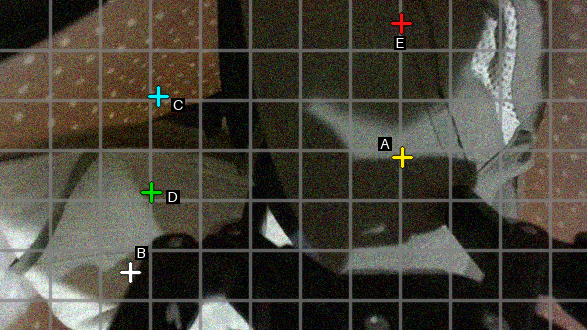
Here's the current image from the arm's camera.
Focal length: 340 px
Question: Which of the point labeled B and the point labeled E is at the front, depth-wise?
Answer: The point labeled E.

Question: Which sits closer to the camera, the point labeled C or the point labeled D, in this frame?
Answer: The point labeled D.

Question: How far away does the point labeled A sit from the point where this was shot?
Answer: About 6.3 in.

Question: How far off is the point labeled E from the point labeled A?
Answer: About 2.4 in.

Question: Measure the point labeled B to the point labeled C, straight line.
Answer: About 5.5 in.

